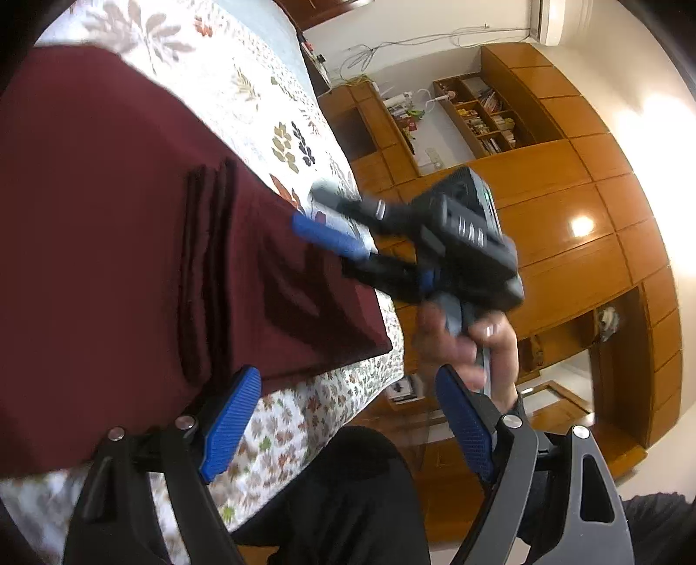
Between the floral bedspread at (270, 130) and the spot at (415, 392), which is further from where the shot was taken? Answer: The spot at (415, 392).
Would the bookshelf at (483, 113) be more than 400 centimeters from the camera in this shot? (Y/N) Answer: N.
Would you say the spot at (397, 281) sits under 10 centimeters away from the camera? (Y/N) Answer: N.
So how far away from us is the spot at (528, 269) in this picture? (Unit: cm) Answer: About 129.7 centimeters.
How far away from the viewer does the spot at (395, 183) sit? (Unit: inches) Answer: About 62.3 inches.
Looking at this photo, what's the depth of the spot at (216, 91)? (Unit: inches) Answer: About 8.0 inches.
